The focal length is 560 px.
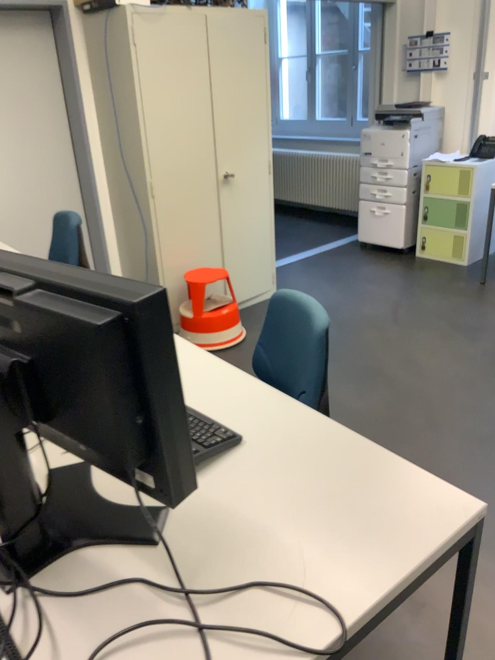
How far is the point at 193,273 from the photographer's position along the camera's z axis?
11.1 feet

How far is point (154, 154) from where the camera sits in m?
3.24

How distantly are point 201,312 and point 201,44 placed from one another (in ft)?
5.10

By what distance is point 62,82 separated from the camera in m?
3.39

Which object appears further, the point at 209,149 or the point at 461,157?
the point at 461,157

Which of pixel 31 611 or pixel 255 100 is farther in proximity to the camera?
pixel 255 100

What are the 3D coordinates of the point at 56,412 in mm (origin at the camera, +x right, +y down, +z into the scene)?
(-309, 146, 905)

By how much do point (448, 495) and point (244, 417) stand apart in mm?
500

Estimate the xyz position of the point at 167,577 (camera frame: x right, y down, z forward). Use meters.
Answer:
(-0.13, 0.43, 0.94)

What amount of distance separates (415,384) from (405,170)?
2422 mm

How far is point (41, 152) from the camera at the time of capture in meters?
3.48

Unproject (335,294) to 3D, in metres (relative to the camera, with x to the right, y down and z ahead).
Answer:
(0.66, -0.21, 4.10)

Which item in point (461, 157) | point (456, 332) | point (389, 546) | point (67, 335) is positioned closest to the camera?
point (67, 335)

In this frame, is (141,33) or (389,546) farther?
(141,33)

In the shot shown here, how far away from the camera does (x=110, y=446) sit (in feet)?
2.74

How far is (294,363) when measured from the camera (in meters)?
1.73

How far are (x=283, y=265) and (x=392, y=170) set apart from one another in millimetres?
1245

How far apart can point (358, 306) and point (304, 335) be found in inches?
91.0

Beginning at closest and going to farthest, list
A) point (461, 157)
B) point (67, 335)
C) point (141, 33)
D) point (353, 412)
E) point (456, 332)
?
1. point (67, 335)
2. point (353, 412)
3. point (141, 33)
4. point (456, 332)
5. point (461, 157)

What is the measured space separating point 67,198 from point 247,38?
1.54 meters

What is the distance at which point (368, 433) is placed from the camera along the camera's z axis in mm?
2508

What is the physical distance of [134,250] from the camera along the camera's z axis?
11.9 ft

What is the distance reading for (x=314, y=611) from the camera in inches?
34.1
